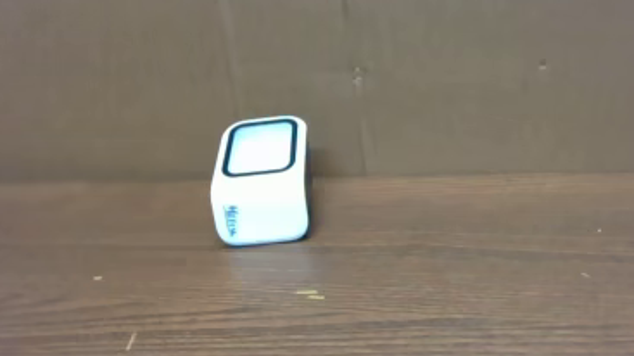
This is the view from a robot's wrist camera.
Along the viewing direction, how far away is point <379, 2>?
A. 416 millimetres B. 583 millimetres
B.
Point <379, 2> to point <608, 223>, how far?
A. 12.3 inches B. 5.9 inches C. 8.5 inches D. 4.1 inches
A.
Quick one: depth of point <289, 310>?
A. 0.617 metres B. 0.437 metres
B.
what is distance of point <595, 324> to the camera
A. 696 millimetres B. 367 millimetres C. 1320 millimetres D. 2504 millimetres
B.
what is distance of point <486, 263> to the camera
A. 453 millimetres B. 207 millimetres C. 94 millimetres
A.
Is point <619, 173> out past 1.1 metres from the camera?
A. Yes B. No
B.
